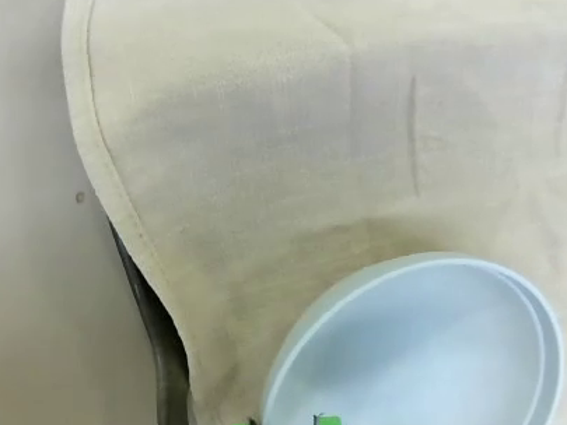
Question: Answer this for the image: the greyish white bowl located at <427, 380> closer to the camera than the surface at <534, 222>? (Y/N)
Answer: Y

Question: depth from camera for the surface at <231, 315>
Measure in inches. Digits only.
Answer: 7.0

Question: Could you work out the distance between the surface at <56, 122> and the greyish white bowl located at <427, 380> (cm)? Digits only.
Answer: 16.3

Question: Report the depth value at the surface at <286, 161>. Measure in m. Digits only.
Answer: 0.174

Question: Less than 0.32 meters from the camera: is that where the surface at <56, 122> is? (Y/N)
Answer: Y

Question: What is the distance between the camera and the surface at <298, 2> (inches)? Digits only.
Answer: 7.2

